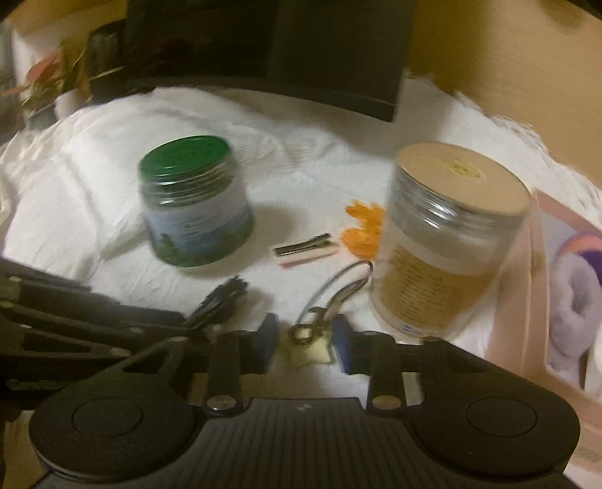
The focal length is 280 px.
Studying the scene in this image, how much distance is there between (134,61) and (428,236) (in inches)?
29.48

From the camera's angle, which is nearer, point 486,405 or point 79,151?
point 486,405

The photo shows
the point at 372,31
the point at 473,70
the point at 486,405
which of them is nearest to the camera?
the point at 486,405

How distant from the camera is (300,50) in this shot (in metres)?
0.234

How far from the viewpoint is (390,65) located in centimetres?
19.1

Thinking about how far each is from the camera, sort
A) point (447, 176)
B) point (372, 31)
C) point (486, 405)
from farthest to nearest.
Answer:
point (372, 31), point (447, 176), point (486, 405)

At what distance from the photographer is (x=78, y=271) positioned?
0.184m

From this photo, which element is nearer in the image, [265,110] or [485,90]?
[485,90]

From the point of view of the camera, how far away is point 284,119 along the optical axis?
1.097 ft

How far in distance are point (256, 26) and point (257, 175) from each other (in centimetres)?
18.8

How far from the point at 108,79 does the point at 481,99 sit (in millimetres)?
854

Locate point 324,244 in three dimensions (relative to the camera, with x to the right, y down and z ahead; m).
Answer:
(0.016, -0.008, 0.220)

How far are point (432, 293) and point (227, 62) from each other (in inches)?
14.29

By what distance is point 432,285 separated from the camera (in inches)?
4.95

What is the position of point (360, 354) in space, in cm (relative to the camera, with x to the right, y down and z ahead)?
(1.9, 3.5, 9.2)

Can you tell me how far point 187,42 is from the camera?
1.093ft

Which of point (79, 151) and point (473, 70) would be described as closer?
point (473, 70)

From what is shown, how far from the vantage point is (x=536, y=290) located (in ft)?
0.402

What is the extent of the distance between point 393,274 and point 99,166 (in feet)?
1.224

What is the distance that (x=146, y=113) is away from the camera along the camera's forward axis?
0.363 m

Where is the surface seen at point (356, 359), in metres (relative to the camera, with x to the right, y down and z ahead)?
(0.018, 0.037, 0.092)

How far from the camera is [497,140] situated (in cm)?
22.3

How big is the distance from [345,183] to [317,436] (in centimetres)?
26.4
